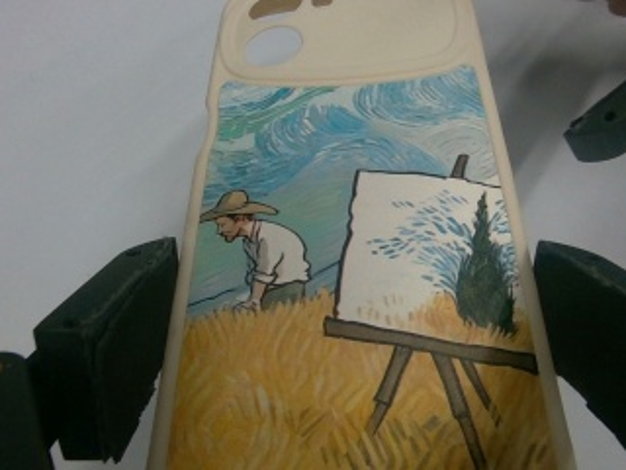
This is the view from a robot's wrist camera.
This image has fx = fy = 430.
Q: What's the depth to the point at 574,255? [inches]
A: It's roughly 3.1 in from the lens.
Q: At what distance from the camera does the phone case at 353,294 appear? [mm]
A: It's roughly 79 mm from the lens.
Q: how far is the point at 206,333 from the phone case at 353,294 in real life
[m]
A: Roughly 0.028 m in a straight line.
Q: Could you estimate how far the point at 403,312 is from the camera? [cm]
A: It's roughly 7.6 cm from the lens.
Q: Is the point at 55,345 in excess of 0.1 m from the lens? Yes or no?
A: no
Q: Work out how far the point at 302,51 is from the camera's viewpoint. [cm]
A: The depth is 11.0 cm.
